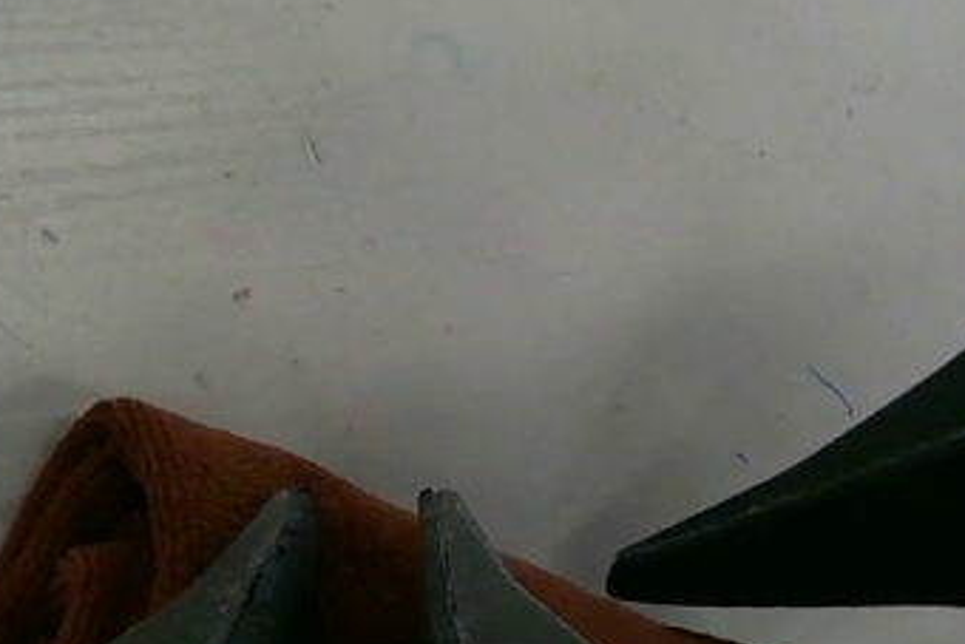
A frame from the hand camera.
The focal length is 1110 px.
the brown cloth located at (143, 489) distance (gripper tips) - 0.030m
